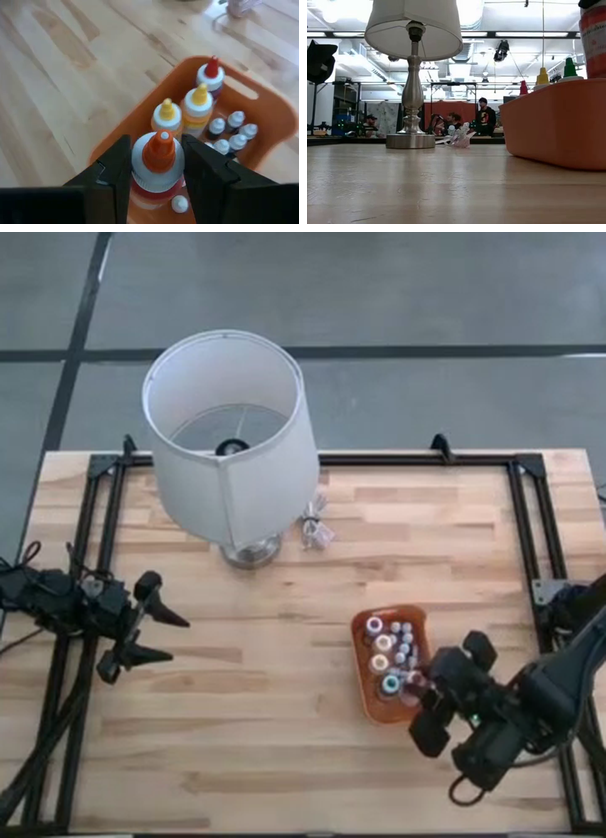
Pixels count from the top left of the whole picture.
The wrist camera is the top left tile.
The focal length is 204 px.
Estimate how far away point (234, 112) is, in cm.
25.2
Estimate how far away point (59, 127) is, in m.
0.316
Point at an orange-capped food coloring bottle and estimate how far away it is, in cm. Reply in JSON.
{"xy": [157, 163], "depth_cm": 9.1}
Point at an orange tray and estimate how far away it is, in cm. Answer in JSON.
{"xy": [266, 112], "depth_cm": 23.2}
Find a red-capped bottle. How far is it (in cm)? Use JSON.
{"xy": [211, 73], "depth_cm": 21.0}
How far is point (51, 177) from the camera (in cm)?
28.3
